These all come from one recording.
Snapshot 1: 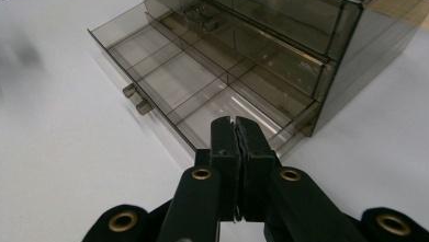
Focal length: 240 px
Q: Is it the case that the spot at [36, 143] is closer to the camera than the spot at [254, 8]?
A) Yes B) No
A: B
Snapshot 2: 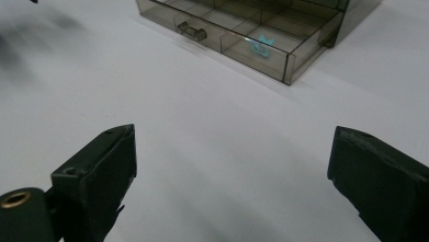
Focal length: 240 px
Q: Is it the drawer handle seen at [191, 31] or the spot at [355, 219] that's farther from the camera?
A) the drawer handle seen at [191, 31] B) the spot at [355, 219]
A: A
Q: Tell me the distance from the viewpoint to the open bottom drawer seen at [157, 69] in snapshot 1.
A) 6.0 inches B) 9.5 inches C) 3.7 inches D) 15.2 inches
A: B
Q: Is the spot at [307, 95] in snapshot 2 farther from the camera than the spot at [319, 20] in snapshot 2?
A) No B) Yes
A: A
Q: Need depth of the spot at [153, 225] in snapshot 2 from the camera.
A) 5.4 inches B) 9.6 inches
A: A
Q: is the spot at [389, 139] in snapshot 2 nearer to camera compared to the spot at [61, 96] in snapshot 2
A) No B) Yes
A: B
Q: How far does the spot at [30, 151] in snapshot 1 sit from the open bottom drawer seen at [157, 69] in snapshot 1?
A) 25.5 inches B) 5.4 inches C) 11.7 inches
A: B
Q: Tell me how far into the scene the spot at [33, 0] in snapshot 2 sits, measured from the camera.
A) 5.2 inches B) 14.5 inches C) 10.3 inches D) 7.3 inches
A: C
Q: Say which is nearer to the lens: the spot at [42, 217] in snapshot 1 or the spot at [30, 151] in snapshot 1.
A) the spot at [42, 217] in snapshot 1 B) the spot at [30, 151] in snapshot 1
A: A
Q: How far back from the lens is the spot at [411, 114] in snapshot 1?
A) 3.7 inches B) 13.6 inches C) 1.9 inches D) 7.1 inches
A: D
